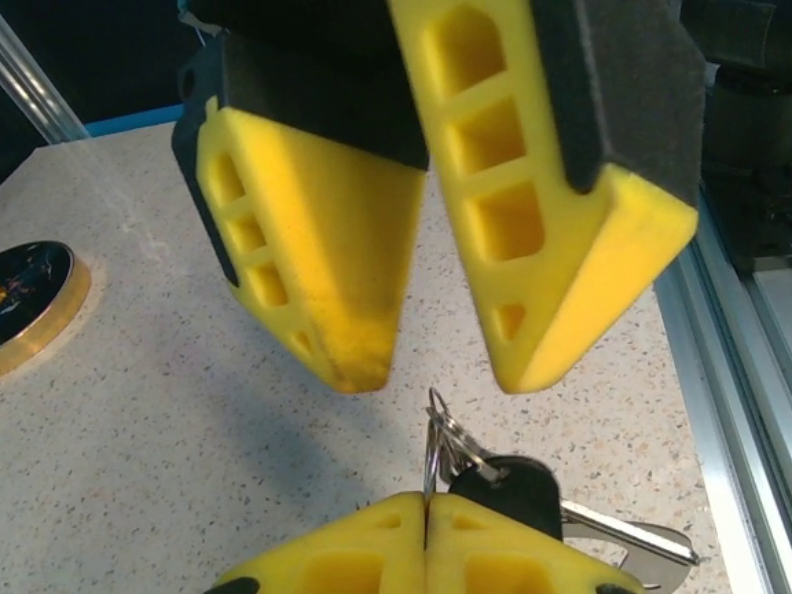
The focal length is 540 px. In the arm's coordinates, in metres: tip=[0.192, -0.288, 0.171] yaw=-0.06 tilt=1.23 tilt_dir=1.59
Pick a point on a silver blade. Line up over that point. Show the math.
Silver blade: pixel (640, 541)
Spot straight below the gripper: below the picture
Offset right in the picture ~ 0.040 m
Offset up in the picture ~ 0.011 m
Picture right, in the arm's axes = (cos(yaw), sin(yaw)) = (cos(-0.06), sin(-0.06)) = (0.998, -0.060)
Picture up, in the arm's axes = (-sin(yaw), cos(yaw)) = (0.060, 0.998)
Move = offset right * picture right + offset up * picture up = 0.040 * (0.998, -0.060) + 0.011 * (0.060, 0.998) = (0.041, 0.009) m
New position = tip + move = (0.192, -0.288) + (0.041, 0.009) = (0.233, -0.279) m
Distance to move = sqrt(0.041**2 + 0.009**2) = 0.042 m
Lined up already (within 0.02 m)? 0.042 >= 0.02, so no
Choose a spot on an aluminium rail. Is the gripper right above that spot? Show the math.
Aluminium rail: pixel (777, 414)
Spot straight below the gripper: below the picture
Offset right in the picture ~ 0.133 m
Offset up in the picture ~ 0.105 m
Picture right, in the arm's axes = (cos(yaw), sin(yaw)) = (cos(-0.06), sin(-0.06)) = (0.998, -0.060)
Picture up, in the arm's axes = (-sin(yaw), cos(yaw)) = (0.060, 0.998)
Move = offset right * picture right + offset up * picture up = 0.133 * (0.998, -0.060) + 0.105 * (0.060, 0.998) = (0.139, 0.097) m
New position = tip + move = (0.192, -0.288) + (0.139, 0.097) = (0.331, -0.191) m
Distance to move = sqrt(0.139**2 + 0.097**2) = 0.169 m
Lined up (within 0.02 m)? 0.169 >= 0.02, so no
